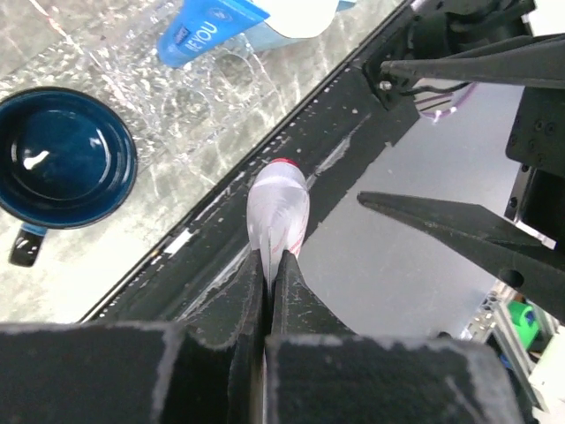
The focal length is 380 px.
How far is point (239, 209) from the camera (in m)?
0.406
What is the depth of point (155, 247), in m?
0.368
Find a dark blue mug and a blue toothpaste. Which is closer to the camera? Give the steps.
Dark blue mug: at (55, 152), depth: about 30.0 cm
Blue toothpaste: at (211, 19), depth: about 23.8 cm
Comparison: 23.8 < 30.0
Closer to the camera: blue toothpaste
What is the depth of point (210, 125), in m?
0.375
